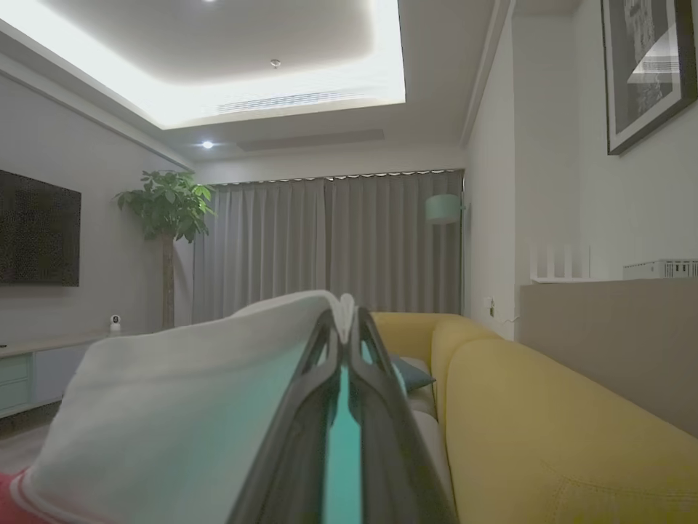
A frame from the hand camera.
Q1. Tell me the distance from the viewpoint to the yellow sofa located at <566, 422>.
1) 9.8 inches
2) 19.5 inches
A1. 2) 19.5 inches

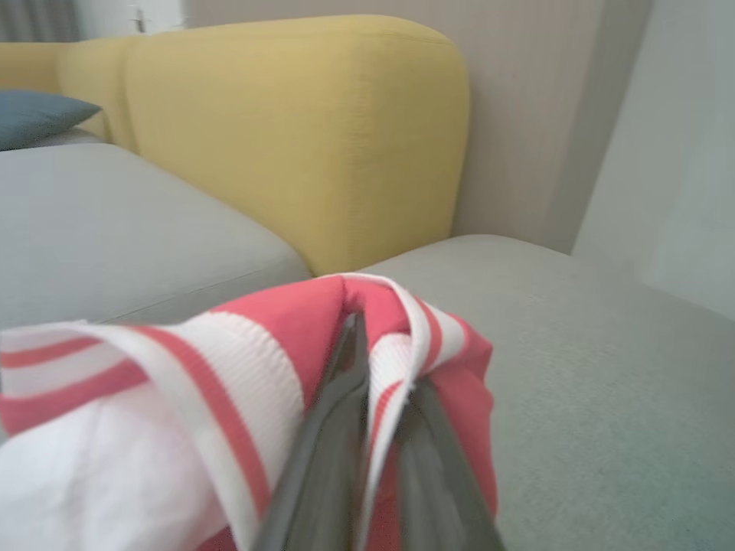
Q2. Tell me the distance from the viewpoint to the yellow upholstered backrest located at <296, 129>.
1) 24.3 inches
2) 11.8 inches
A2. 1) 24.3 inches

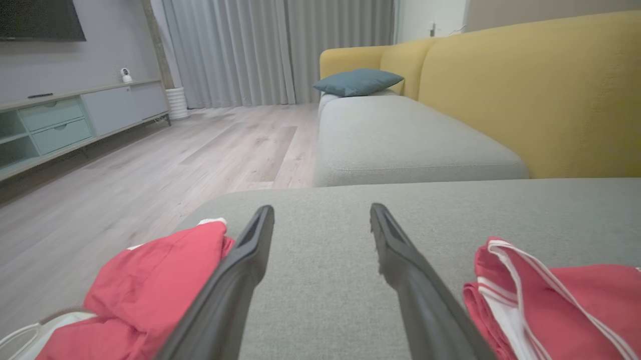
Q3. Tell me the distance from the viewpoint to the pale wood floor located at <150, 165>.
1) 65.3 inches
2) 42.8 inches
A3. 1) 65.3 inches

